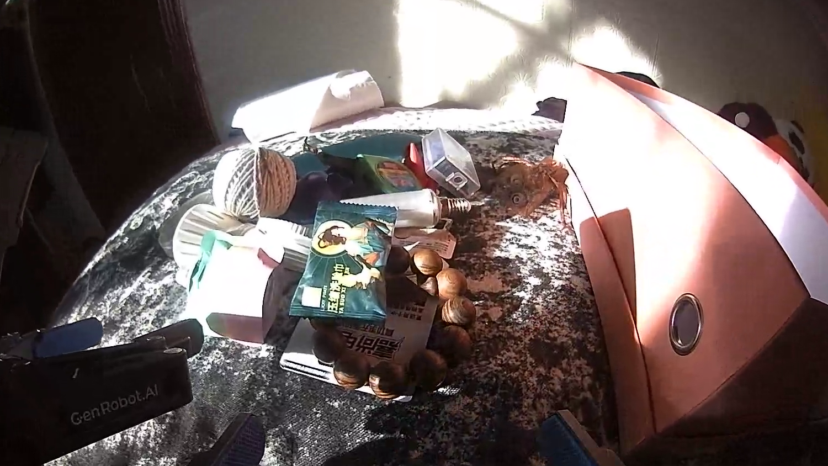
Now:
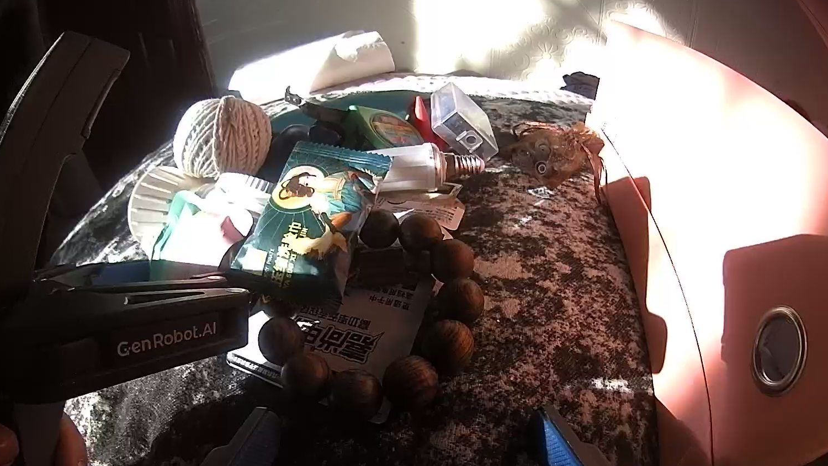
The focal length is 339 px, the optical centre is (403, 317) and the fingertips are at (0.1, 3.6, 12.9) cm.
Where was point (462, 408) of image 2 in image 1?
[465, 385]
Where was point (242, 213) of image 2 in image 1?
[277, 247]
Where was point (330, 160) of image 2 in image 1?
[351, 214]
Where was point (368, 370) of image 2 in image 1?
[396, 362]
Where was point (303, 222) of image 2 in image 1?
[344, 263]
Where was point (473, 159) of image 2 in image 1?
[462, 201]
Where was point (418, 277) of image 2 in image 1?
[426, 296]
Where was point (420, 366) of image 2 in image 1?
[433, 357]
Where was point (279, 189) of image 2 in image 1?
[317, 239]
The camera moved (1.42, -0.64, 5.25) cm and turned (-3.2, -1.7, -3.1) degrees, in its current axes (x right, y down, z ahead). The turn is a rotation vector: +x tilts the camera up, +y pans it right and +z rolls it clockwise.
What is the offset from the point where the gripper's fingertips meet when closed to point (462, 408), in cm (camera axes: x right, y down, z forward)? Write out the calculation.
In image 1: (465, 385)
Lens distortion: small
Without the rotation = (465, 385) rotated by (3.2, 1.7, 3.1) degrees = (472, 369)
Shift in y = 369 - 408 = -39 px
Pixels from centre = 369 - 317 = 52 px
Depth = (focal length × move down - pixels from centre × move ahead) / shift = (339 × (-0.64) - 52 × 5.25) / (-39) = (-216.96 - 273) / (-39) = -489.96 / (-39) = 12.6 cm
Right of the camera ≈ 2.3 cm
Down from the camera ≈ 3.5 cm
From the fingertips = (right, down, depth) - fingertips = (2.3, 3.5, 12.6) - (0.1, 3.6, 12.9) = (2.2, -0.1, -0.3) cm
Between the fingers? maybe
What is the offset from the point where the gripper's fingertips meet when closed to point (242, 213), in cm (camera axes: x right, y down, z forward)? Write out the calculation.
In image 1: (277, 247)
Lens distortion: too large to triangulate
Depth by eye ≈ 15.1 cm
Right of the camera ≈ -8.1 cm
Down from the camera ≈ -5.2 cm
From the fingertips = (right, down, depth) - fingertips = (-8.1, -5.2, 15.1) - (0.1, 3.6, 12.9) = (-8.2, -8.8, 2.2) cm
Between the fingers? no
